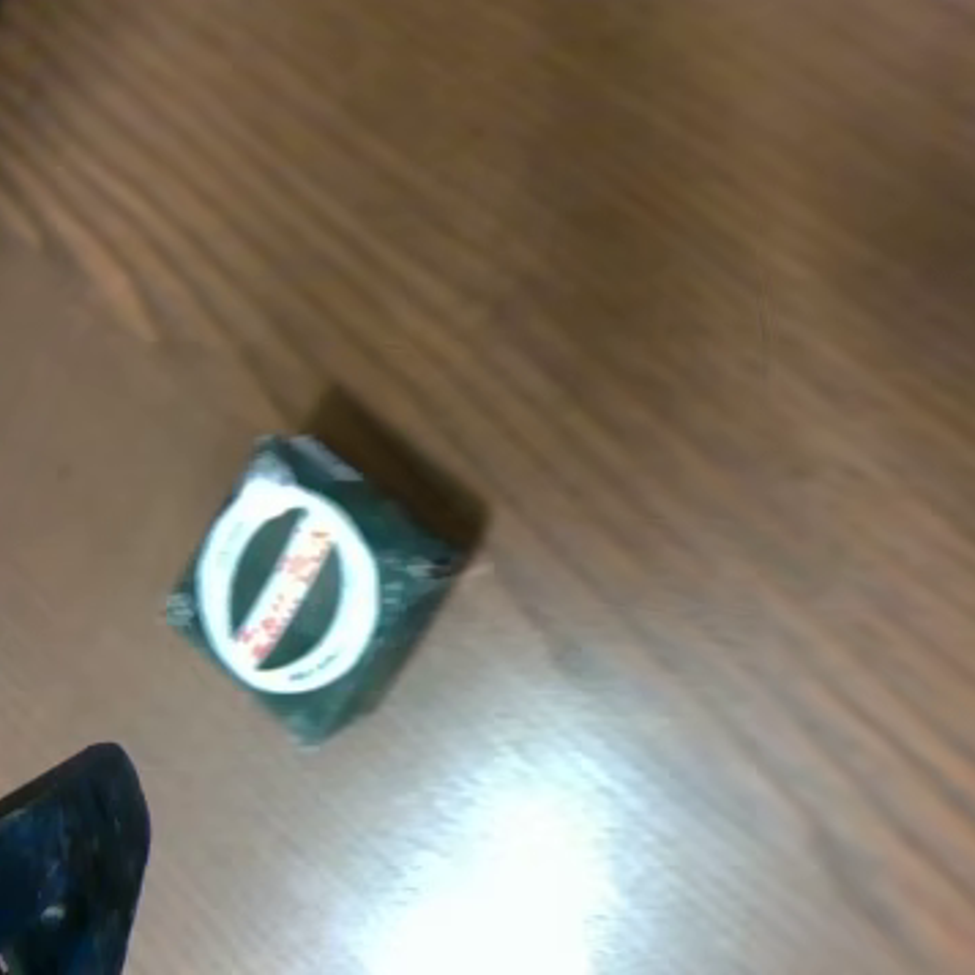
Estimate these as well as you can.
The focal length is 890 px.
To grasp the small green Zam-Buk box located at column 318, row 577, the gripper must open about 6.5 centimeters.
